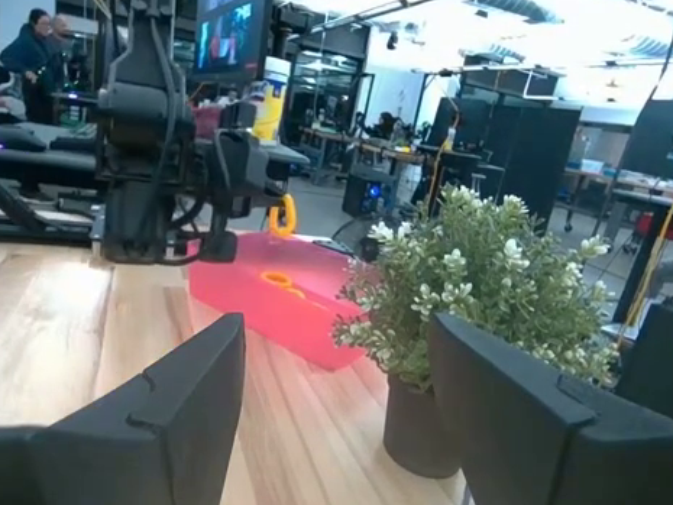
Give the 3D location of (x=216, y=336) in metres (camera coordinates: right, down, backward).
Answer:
(-0.023, 0.016, -0.088)

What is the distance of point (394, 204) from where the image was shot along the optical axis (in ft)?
17.170

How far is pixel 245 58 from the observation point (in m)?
1.054

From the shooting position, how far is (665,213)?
2.739 metres

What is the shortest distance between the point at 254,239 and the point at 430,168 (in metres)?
4.315

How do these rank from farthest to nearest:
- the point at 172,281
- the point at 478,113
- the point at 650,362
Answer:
the point at 478,113 > the point at 650,362 > the point at 172,281

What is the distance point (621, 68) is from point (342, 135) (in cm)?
306.9

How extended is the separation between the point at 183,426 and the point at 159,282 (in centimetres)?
59.2

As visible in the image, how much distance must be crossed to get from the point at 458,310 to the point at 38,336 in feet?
1.291

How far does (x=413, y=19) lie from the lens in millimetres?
5469

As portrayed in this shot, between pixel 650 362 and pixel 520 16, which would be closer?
pixel 650 362

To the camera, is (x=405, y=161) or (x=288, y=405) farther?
(x=405, y=161)

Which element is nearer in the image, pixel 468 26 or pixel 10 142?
pixel 10 142

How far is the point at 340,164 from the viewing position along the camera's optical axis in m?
5.688

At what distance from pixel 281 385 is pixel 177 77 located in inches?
11.68

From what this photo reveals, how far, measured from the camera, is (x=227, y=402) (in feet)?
0.278

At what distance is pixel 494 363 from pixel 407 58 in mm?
6006

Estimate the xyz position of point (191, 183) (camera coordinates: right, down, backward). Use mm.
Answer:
(-140, -67, -445)

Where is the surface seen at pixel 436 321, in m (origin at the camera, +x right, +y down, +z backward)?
(0.022, 0.015, -0.105)

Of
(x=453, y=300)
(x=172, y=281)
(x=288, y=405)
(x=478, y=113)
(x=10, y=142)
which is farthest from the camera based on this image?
(x=478, y=113)

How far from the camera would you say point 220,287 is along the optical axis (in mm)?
563

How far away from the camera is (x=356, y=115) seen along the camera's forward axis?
222.27 inches

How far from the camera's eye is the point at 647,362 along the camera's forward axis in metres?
2.160
